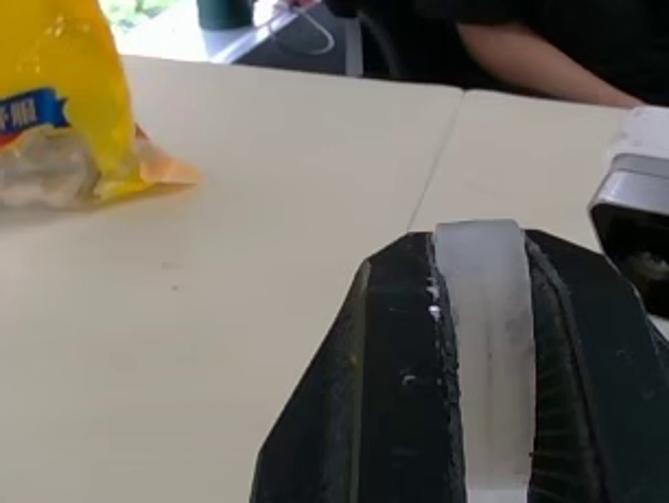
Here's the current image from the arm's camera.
point x=466, y=289 distance from viewpoint (centimeters)	8.9
point x=617, y=355 vs point x=501, y=482 nearer	point x=617, y=355
depth separation point x=57, y=47 to point x=436, y=123 (centimeters)	14.5
more distant of point x=510, y=316 / point x=425, y=449	point x=510, y=316
